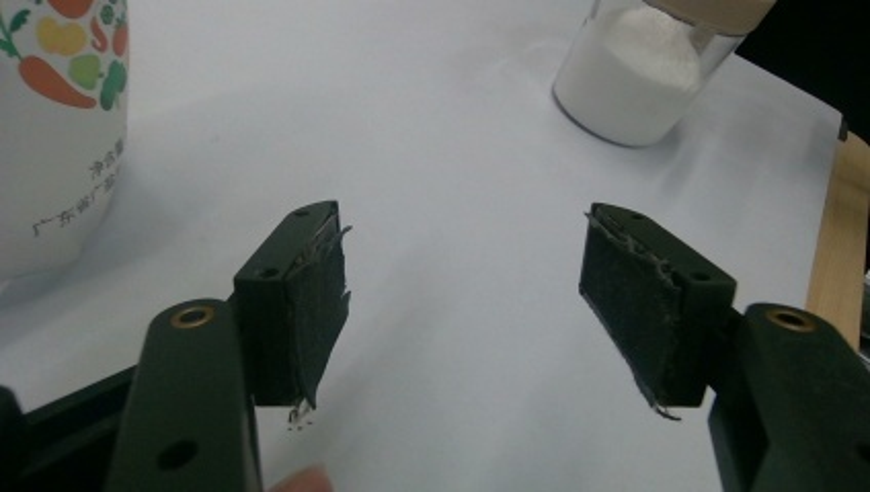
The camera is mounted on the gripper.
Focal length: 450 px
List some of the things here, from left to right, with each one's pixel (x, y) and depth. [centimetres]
- white printed container: [64, 64], 10.9 cm
- white printed container: [635, 68], 23.8 cm

